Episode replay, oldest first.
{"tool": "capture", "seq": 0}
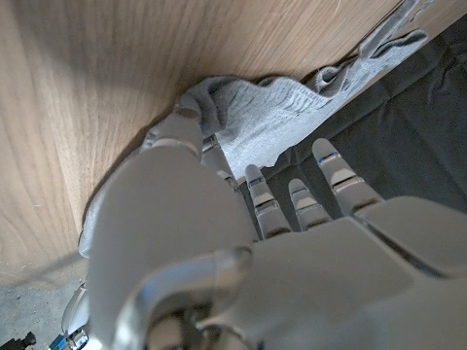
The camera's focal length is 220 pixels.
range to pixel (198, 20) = 10 cm
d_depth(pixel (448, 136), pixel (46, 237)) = 23 cm
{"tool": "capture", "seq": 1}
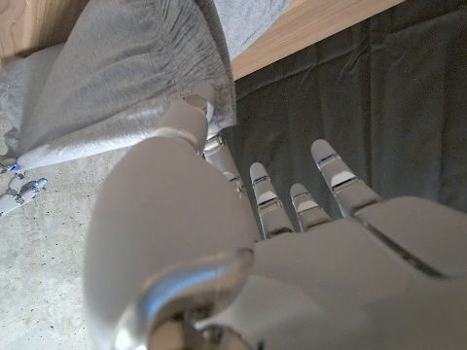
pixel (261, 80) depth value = 64 cm
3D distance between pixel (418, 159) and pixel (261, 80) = 41 cm
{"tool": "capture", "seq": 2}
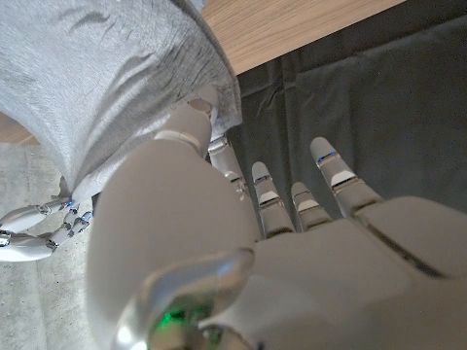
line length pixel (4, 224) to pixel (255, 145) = 48 cm
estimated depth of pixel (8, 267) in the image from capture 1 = 64 cm
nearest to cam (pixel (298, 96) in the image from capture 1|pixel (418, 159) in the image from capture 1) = Pixel (418, 159) in the image from capture 1
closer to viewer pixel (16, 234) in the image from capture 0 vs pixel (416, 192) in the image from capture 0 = Pixel (16, 234) in the image from capture 0
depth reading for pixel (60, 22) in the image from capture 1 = 33 cm
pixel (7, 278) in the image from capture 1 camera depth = 64 cm
